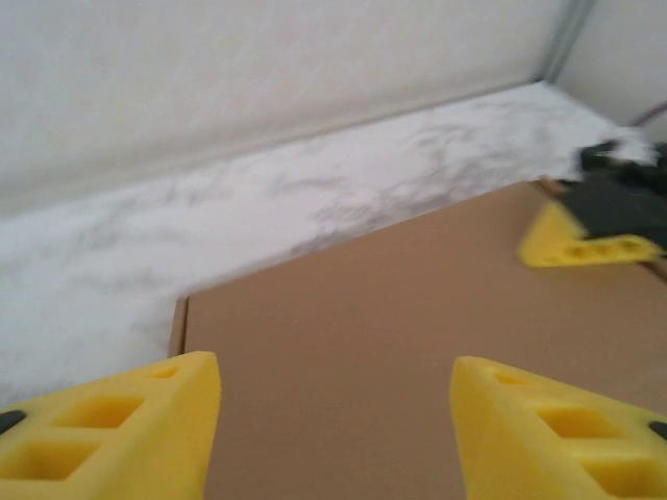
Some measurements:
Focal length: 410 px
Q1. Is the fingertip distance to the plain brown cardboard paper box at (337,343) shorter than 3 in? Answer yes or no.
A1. No.

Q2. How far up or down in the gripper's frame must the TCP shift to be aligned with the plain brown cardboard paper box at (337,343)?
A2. 3.9 in down.

